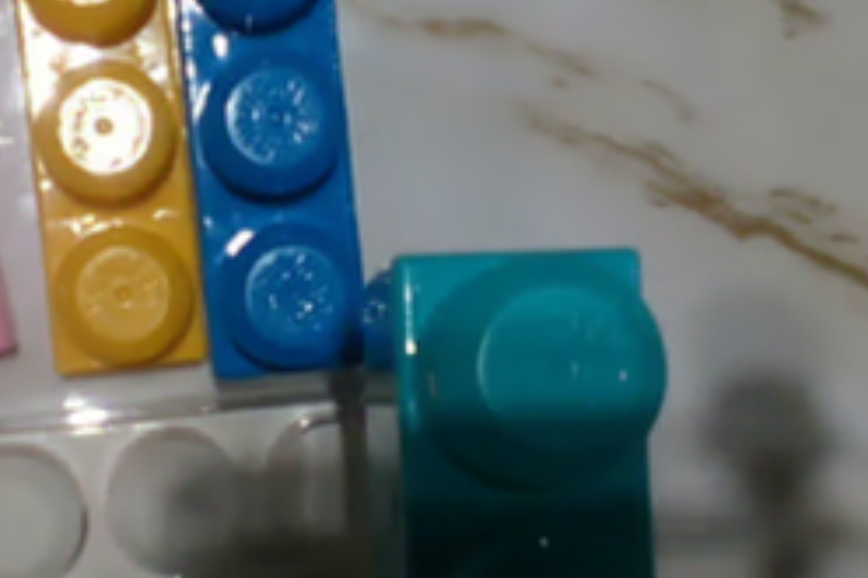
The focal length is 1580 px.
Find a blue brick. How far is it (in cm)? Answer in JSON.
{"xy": [288, 54], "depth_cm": 29.1}
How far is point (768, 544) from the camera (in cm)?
35.3
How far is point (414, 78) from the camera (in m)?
0.342
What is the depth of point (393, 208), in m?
0.343
